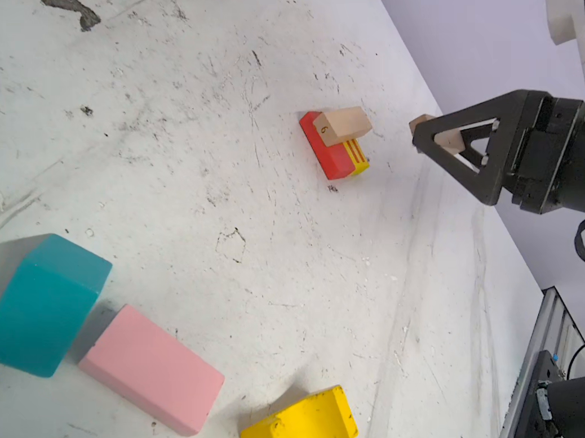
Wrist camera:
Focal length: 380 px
For a vector drawn from the cube seen at 47,300 to the pink block seen at 138,358 in image coordinates, does its horizontal component point right or left?
right
If things can only be pushed leftward in the camera's view, which of the pink block seen at 138,358 or the cube seen at 47,300 should be pushed to widen the gap between them?
the cube
